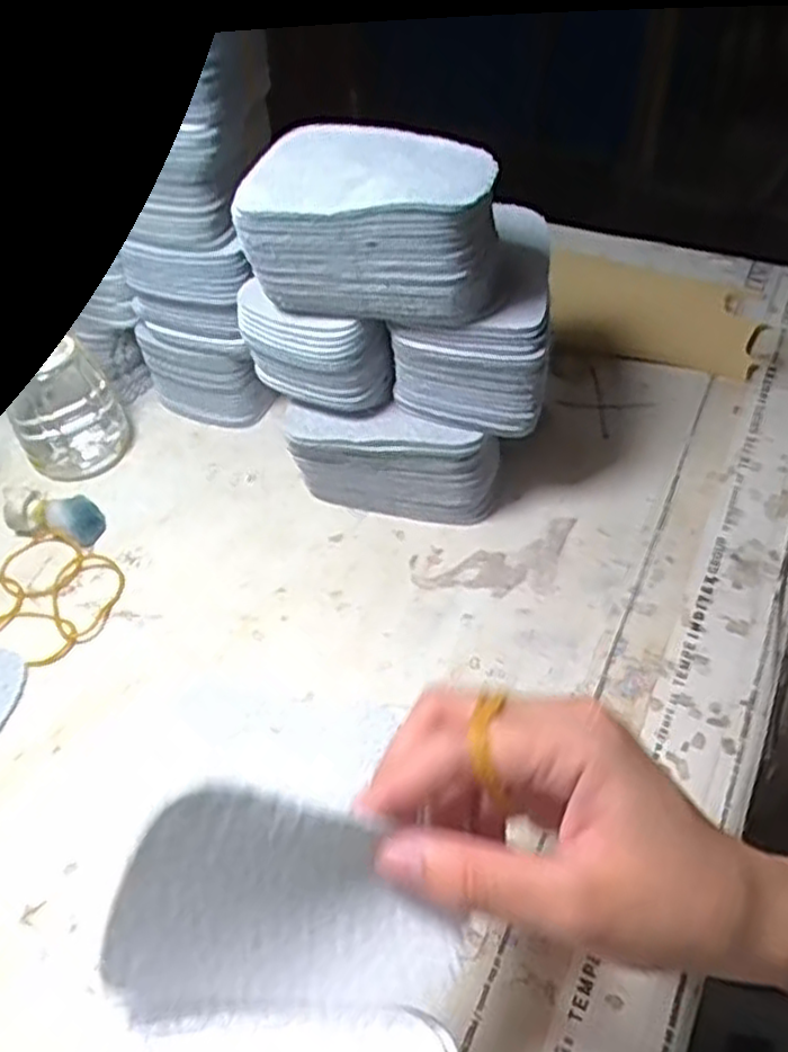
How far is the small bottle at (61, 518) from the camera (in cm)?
44.3
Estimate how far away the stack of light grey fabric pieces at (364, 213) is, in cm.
35.0
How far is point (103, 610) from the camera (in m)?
0.415
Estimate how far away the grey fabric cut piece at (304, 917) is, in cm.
22.6
